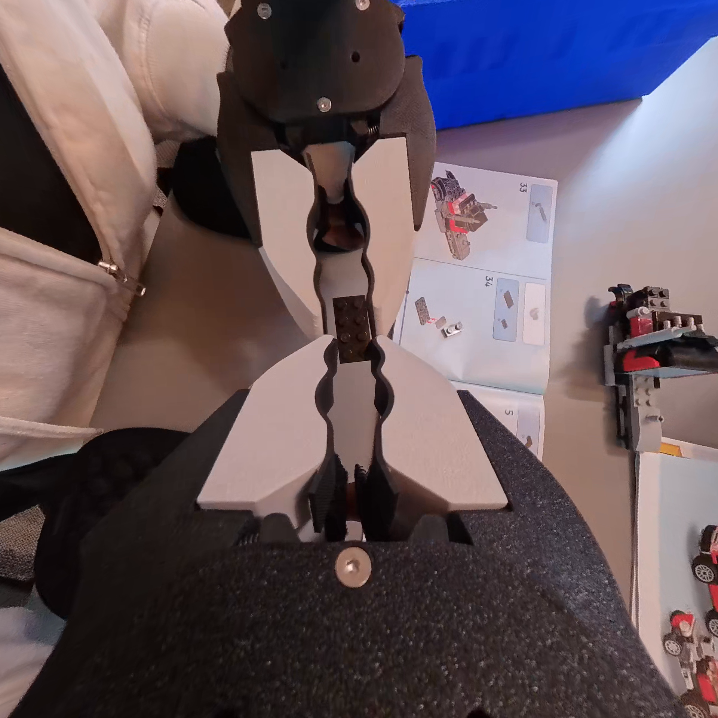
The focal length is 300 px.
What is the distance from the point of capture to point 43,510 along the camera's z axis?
0.235m

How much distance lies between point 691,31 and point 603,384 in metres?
0.275

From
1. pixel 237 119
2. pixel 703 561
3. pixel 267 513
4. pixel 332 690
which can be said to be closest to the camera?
pixel 332 690

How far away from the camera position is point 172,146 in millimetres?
273

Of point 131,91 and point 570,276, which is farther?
point 570,276

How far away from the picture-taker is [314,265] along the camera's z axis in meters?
0.139

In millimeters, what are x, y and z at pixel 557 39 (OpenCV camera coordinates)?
(141, -227, 214)

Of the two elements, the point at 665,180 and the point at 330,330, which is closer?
the point at 330,330

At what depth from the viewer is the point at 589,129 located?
28.5cm

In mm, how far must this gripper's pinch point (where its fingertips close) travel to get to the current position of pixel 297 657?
115

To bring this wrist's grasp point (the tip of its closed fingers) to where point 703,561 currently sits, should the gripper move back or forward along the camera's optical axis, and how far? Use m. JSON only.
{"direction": "forward", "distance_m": 0.075}

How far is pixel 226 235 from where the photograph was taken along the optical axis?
0.258 m

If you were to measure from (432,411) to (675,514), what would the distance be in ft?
0.895

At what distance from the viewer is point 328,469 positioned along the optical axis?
0.241 ft

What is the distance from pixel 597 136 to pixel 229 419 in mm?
399

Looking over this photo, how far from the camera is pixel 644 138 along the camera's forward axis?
0.932 ft

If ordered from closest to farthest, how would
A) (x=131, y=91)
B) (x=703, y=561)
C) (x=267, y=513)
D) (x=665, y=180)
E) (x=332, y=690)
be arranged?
(x=332, y=690), (x=267, y=513), (x=131, y=91), (x=703, y=561), (x=665, y=180)

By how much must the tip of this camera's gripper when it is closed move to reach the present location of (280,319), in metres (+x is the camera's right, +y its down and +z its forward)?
(-0.062, -0.024, 0.102)

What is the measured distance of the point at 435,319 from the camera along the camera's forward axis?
24.9cm

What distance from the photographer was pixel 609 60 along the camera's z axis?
24.1 cm

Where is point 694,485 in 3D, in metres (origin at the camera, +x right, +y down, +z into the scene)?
(0.253, 0.095, 0.227)

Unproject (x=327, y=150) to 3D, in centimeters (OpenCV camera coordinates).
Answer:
(-1.6, -10.4, 15.1)

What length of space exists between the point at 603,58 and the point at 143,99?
349mm

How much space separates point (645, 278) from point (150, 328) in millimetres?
418

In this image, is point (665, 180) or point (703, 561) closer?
point (703, 561)

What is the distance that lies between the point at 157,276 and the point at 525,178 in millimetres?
334

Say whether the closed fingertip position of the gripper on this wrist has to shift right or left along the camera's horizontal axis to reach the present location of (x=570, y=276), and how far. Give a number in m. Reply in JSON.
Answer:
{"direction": "right", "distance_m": 0.184}
